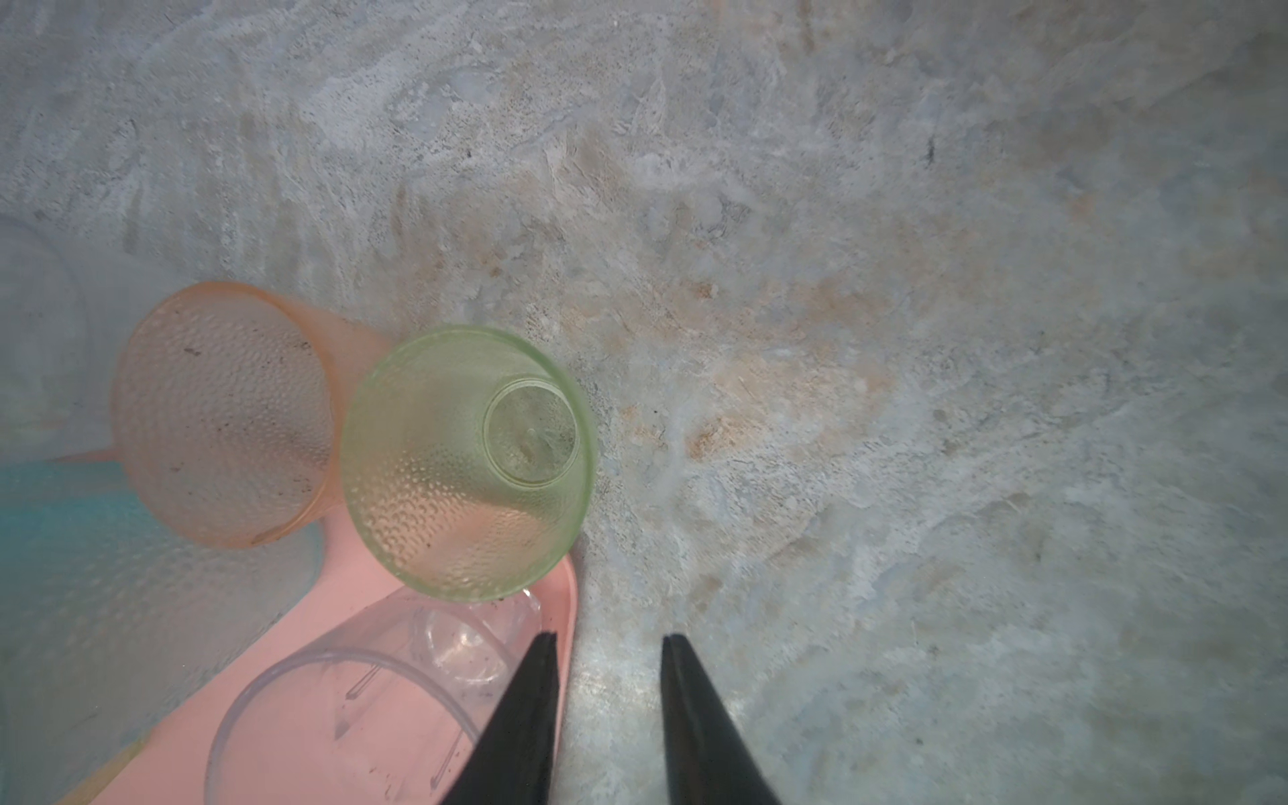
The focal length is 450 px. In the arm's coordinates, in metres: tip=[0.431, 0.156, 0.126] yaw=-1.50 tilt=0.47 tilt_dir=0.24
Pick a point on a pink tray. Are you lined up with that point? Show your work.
Pink tray: pixel (163, 778)
Where the gripper would land: (626, 519)
Gap right in the picture ≈ -0.235 m
Gap up in the picture ≈ -0.129 m
Picture right, in the arm's axes = (cos(yaw), sin(yaw)) = (cos(-1.50), sin(-1.50)) = (0.071, -0.997)
Picture up, in the arm's axes = (-sin(yaw), cos(yaw)) = (0.997, 0.071)
Move = gap right × picture right + gap up × picture up = -0.235 × (0.071, -0.997) + (-0.129) × (0.997, 0.071) = (-0.145, 0.225) m
Target = tip + move = (0.431, 0.156) + (-0.145, 0.225) = (0.286, 0.381) m
Distance to move = √((-0.145)² + 0.225²) = 0.268 m
Lined up (within 0.02 m)? 0.268 ≥ 0.02, so no
